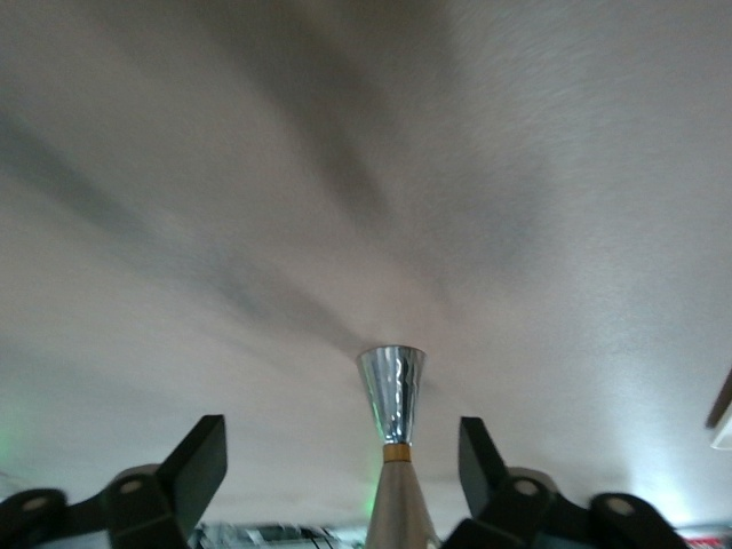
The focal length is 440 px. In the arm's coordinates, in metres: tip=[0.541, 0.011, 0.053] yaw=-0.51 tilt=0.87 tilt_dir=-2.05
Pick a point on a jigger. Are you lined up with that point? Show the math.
Jigger: pixel (392, 389)
Spot straight below the gripper: (339, 306)
Gap right in the image ≈ 0.023 m
Gap up in the image ≈ -0.058 m
Image right, in the arm's axes = (cos(yaw), sin(yaw)) = (cos(-0.51), sin(-0.51)) = (0.873, -0.488)
Image up, in the arm's axes = (-sin(yaw), cos(yaw)) = (0.488, 0.873)
Move = gap right × image right + gap up × image up = 0.023 × (0.873, -0.488) + (-0.058) × (0.488, 0.873) = (-0.008, -0.062) m
New position = tip + move = (0.541, 0.011) + (-0.008, -0.062) = (0.533, -0.051) m
Distance to move = √((-0.008)² + (-0.062)²) = 0.063 m
Lined up (within 0.02 m)? 0.063 ≥ 0.02, so no
